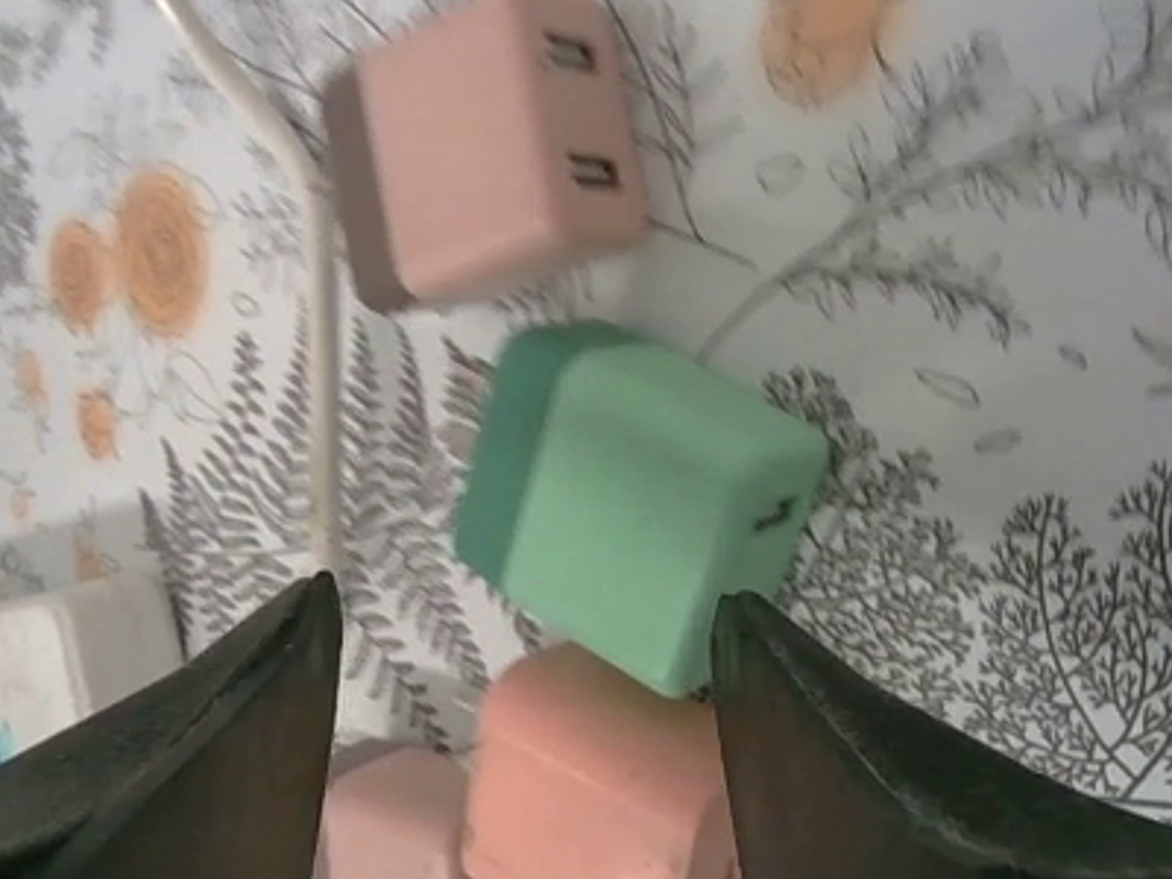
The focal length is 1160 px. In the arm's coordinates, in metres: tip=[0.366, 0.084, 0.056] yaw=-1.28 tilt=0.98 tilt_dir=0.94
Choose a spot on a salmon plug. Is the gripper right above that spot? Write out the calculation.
Salmon plug: at (605, 821)
Where the gripper would land: (608, 588)
Gap right in the picture ≈ 0.000 m
Gap up in the picture ≈ -0.034 m
Picture right, in the arm's axes = (cos(yaw), sin(yaw)) = (cos(-1.28), sin(-1.28)) = (0.287, -0.958)
Picture up, in the arm's axes = (-sin(yaw), cos(yaw)) = (0.958, 0.287)
Move = gap right × picture right + gap up × picture up = 0.000 × (0.287, -0.958) + (-0.034) × (0.958, 0.287) = (-0.033, -0.010) m
Target = tip + move = (0.366, 0.084) + (-0.033, -0.010) = (0.333, 0.074) m
Length of the move = √((-0.033)² + (-0.010)²) = 0.034 m
Lined up (within 0.02 m)? 0.034 ≥ 0.02, so no
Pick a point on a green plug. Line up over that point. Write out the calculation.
Green plug: at (634, 481)
Where the gripper would land: (608, 588)
Gap right in the picture ≈ 0.005 m
Gap up in the picture ≈ 0.015 m
Picture right, in the arm's axes = (cos(yaw), sin(yaw)) = (cos(-1.28), sin(-1.28)) = (0.287, -0.958)
Picture up, in the arm's axes = (-sin(yaw), cos(yaw)) = (0.958, 0.287)
Move = gap right × picture right + gap up × picture up = 0.005 × (0.287, -0.958) + 0.015 × (0.958, 0.287) = (0.016, 0.000) m
Target = tip + move = (0.366, 0.084) + (0.016, 0.000) = (0.382, 0.084) m
Length of the move = √(0.016² + 0.000²) = 0.016 m
Already lined up (within 0.02 m)? 0.016 < 0.02, so yes
